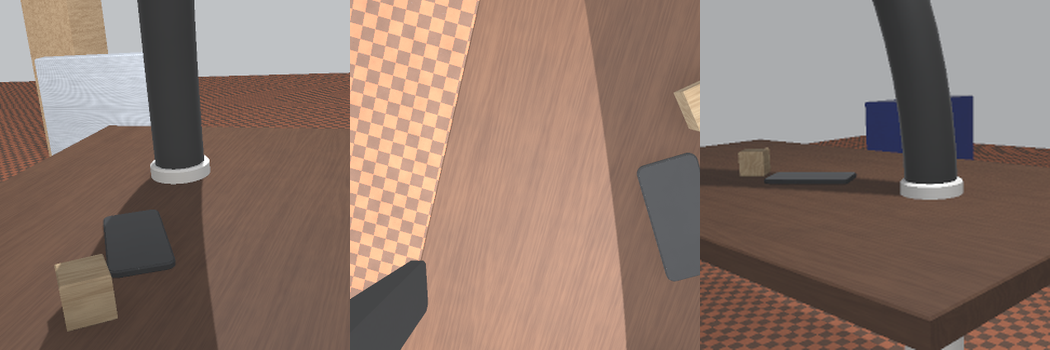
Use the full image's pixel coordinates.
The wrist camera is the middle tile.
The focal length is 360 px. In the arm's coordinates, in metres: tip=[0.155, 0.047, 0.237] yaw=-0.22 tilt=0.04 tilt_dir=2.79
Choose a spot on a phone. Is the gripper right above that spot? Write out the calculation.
Phone: at (681, 216)
Spot straight below the gripper: (585, 151)
Offset right in the picture ≈ 0.111 m
Offset up in the picture ≈ -0.072 m
Picture right, in the arm's axes = (cos(yaw), sin(yaw)) = (cos(-0.22), sin(-0.22)) = (0.976, -0.218)
Picture up, in the arm's axes = (-sin(yaw), cos(yaw)) = (0.218, 0.976)
Move = offset right * picture right + offset up * picture up = 0.111 * (0.976, -0.218) + (-0.072) * (0.218, 0.976) = (0.093, -0.094) m
New position = tip + move = (0.155, 0.047) + (0.093, -0.094) = (0.248, -0.047) m
Length of the move = sqrt(0.093^2 + (-0.094)^2) = 0.132 m
Lined up (within 0.02 m)? 0.132 >= 0.02, so no
